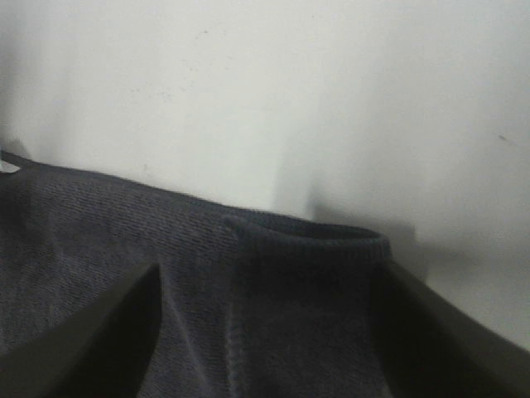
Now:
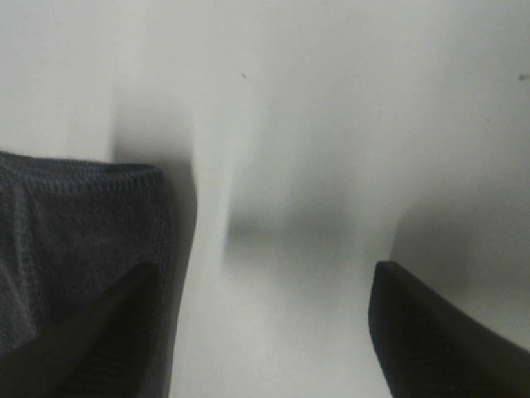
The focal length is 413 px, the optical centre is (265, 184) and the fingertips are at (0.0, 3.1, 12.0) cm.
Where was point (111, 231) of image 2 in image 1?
[336, 307]
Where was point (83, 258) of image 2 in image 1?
[289, 328]
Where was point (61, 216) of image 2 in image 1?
[291, 285]
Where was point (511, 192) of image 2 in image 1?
out of view
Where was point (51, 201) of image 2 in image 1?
[286, 267]
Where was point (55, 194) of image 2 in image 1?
[292, 259]
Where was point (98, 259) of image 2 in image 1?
[304, 333]
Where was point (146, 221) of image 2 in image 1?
[375, 300]
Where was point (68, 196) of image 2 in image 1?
[308, 263]
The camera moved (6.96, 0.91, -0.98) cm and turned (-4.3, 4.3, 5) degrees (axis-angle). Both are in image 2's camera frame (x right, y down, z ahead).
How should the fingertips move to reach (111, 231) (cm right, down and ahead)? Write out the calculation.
In image 1: (336, 307)
Lens distortion: small
With the camera's turn undone = (336, 307) rotated by (4.3, -4.3, -5) degrees = (312, 268)
Parallax in x = 312 - 111 = 201 px
Pixels from centre = 312 - 265 = 47 px
Depth = (focal length · move right - pixels from centre · move ahead) / parallax = (413 · 6.96 - 47 · (-0.98)) / 201 = (2874.48 - (-46.06)) / 201 = 2920.54 / 201 = 14.5 cm
Right of the camera = (x - centre x) · depth / focal length = (111 - 265) · 14.5 / 413 = -5.4 cm
Down from the camera = (y - centre y) · depth / focal length = (231 - 184) · 14.5 / 413 = 1.7 cm
Offset = (right, down, depth) - fingertips = (-5.4, 1.7, 14.5) - (0.0, 3.1, 12.0) = (-5.4, -1.4, 2.5) cm
Between the fingers? no
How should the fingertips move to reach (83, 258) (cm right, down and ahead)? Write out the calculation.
In image 1: (289, 328)
Lens distortion: small
With the camera's turn undone = (289, 328) rotated by (4.3, -4.3, -5) degrees = (269, 293)
Parallax in x = 269 - 83 = 186 px
Pixels from centre = 269 - 265 = 4 px
Depth = (focal length · move right - pixels from centre · move ahead) / parallax = (413 · 6.96 - 4 · (-0.98)) / 186 = (2874.48 - (-3.92)) / 186 = 2878.4 / 186 = 15.5 cm
Right of the camera = (x - centre x) · depth / focal length = (83 - 265) · 15.5 / 413 = -6.8 cm
Down from the camera = (y - centre y) · depth / focal length = (258 - 184) · 15.5 / 413 = 2.8 cm
Offset = (right, down, depth) - fingertips = (-6.8, 2.8, 15.5) - (0.0, 3.1, 12.0) = (-6.8, -0.3, 3.5) cm
Between the fingers? no
